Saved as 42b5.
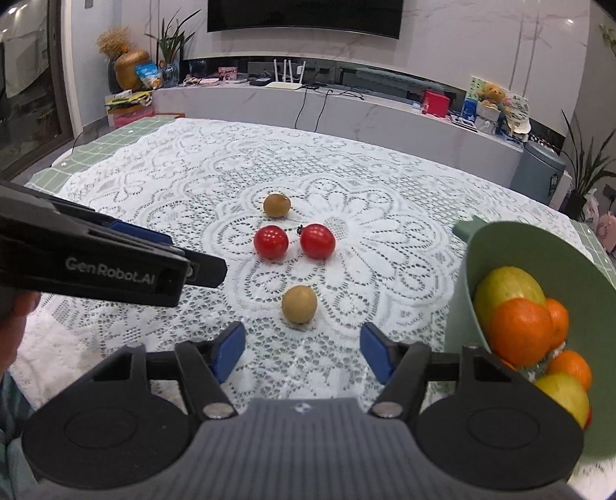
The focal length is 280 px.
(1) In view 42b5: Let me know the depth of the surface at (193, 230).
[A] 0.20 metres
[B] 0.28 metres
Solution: B
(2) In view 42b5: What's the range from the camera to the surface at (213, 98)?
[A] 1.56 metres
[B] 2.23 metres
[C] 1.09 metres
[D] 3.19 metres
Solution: A
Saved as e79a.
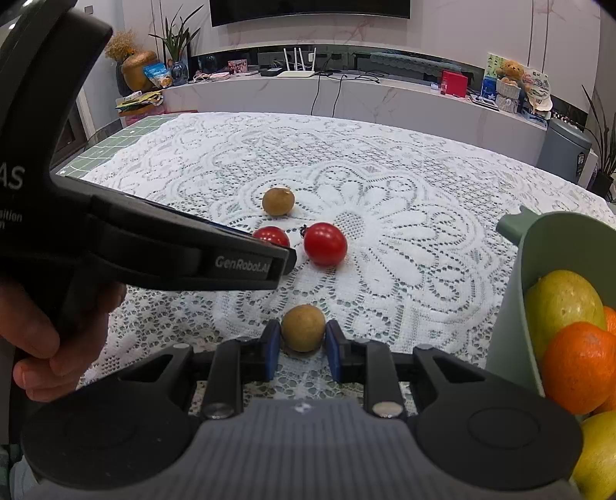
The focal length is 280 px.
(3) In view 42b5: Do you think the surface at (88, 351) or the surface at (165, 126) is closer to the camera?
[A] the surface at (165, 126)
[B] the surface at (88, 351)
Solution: B
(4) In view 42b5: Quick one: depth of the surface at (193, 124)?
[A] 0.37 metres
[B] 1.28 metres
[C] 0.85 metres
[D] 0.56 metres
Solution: D
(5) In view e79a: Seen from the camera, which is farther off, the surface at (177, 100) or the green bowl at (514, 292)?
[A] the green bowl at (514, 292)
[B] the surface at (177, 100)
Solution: B
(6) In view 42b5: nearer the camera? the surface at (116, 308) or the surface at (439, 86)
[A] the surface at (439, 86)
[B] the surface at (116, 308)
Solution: B
